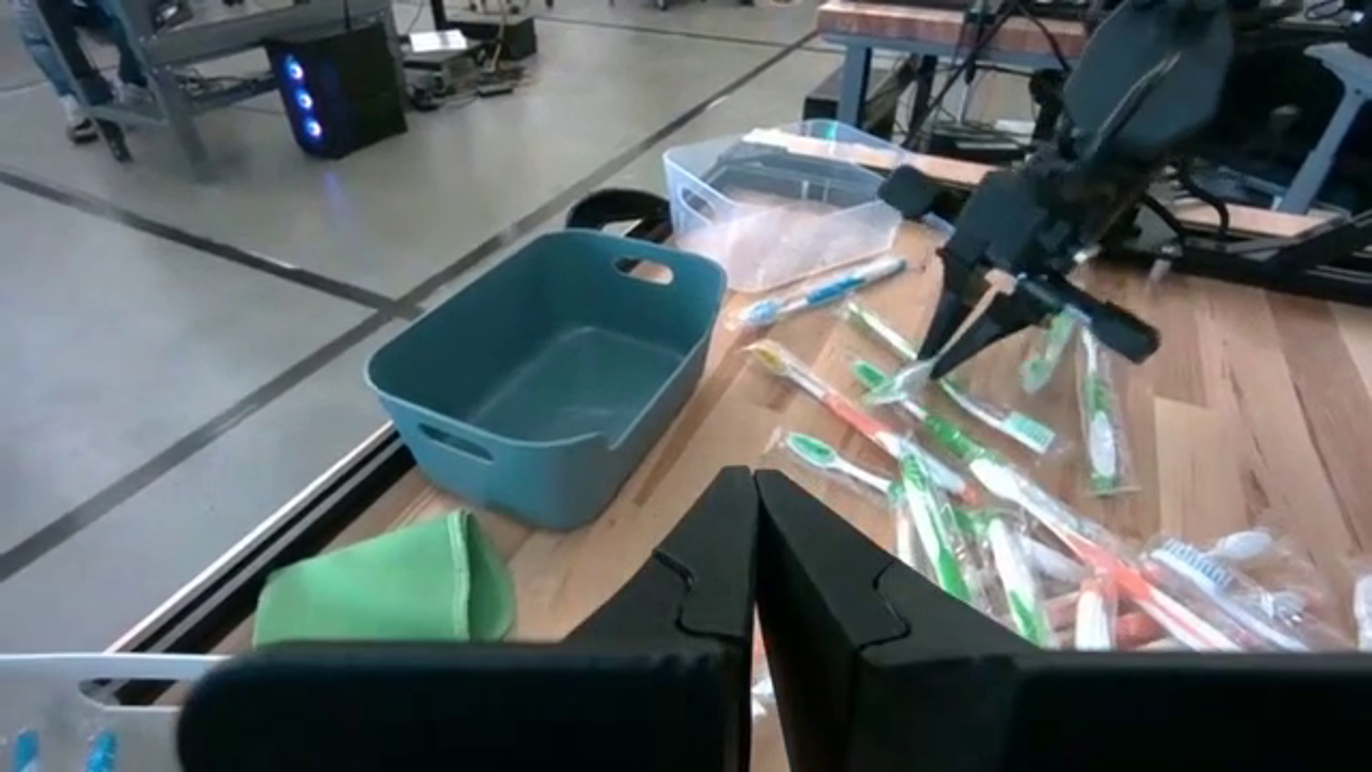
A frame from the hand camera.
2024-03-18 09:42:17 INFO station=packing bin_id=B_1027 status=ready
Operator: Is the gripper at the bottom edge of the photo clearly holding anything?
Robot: No, its black jaws look closed together with nothing clearly held between them.
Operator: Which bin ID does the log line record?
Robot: The log line records bin ID B_1027.
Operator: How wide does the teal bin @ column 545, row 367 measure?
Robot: 8.7 inches
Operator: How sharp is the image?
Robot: It is somewhat soft and slightly blurry, though the main objects can still be made out.
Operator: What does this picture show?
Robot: A robot's wrist camera looks over a wooden work table with a pile of plastic-wrapped toothbrushes, some bins, a green cloth-like item and a second black robot arm.
